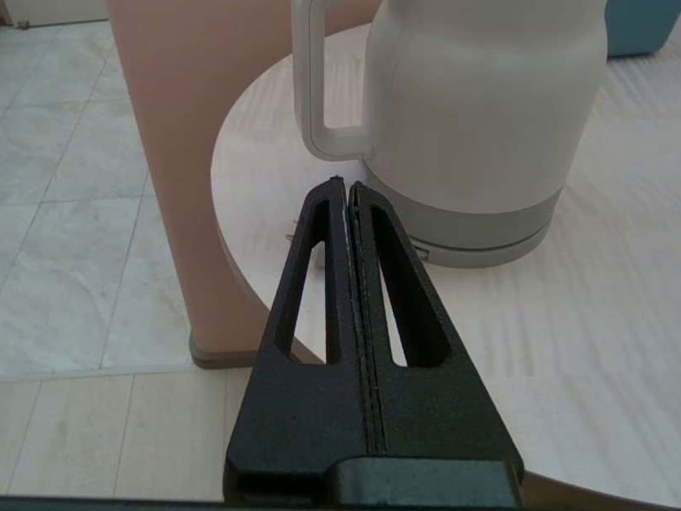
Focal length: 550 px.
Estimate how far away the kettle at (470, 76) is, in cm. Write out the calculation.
Actual span: about 17.4 cm
Opposite edges: (291, 19), (589, 114)
Span in pixels = sqrt((589 - 291)^2 + (114 - 19)^2) = 313 px
Distance = focal length * actual span / span in pixels = 550 * 17.4 / 313 = 30.6 cm
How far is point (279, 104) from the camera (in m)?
0.526
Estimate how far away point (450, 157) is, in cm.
31.4
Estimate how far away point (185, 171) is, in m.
0.865
